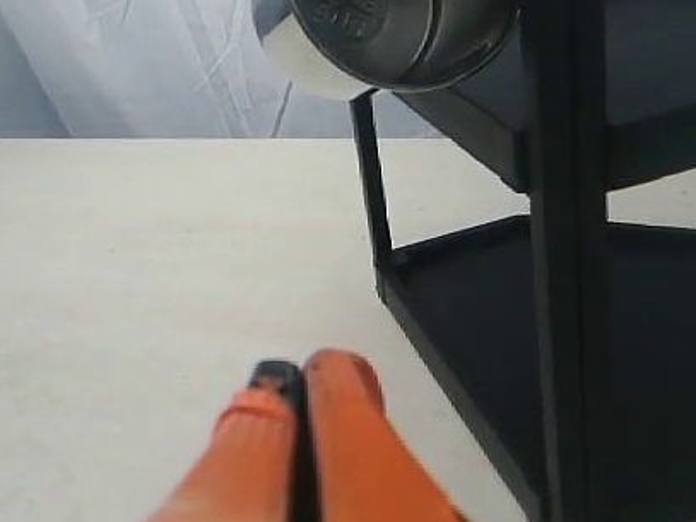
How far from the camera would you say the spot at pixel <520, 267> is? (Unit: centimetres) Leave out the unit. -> 50.9
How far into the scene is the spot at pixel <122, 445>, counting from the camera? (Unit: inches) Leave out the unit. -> 17.5
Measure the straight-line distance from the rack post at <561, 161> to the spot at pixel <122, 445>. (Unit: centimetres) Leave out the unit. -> 28.8
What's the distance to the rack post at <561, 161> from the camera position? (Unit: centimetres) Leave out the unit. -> 25.8
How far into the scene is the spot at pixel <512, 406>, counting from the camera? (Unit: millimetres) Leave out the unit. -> 407
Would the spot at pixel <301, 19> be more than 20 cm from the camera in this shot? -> yes
